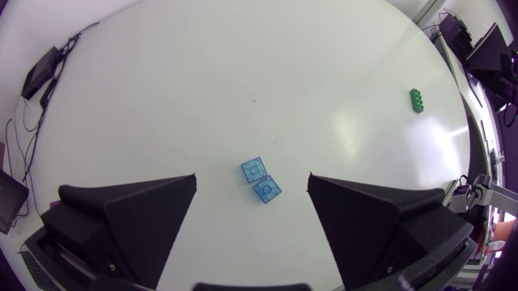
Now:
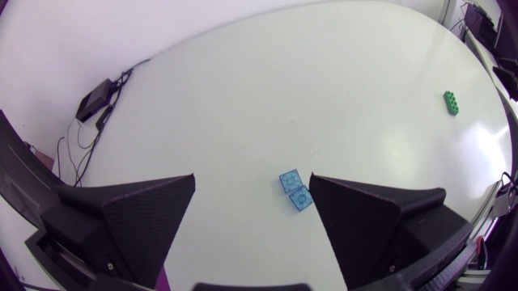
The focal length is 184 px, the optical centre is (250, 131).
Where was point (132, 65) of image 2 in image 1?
[79, 30]
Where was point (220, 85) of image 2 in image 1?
[175, 55]
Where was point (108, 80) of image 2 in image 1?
[54, 48]
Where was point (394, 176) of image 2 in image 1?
[356, 167]
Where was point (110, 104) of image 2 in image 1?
[54, 77]
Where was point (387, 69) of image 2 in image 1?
[356, 58]
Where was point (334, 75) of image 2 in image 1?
[302, 57]
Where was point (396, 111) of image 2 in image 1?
[362, 103]
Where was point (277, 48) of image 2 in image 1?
[242, 20]
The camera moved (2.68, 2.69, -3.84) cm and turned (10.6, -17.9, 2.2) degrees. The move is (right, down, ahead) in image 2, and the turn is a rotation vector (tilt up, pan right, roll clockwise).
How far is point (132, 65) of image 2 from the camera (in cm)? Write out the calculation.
Same point in image 1: (79, 30)
Lens distortion: too large to triangulate
Depth by eye ~ 63.7 cm
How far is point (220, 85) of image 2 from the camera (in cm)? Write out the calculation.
Same point in image 1: (175, 55)
Lens distortion: too large to triangulate
Depth by eye ~ 44.8 cm
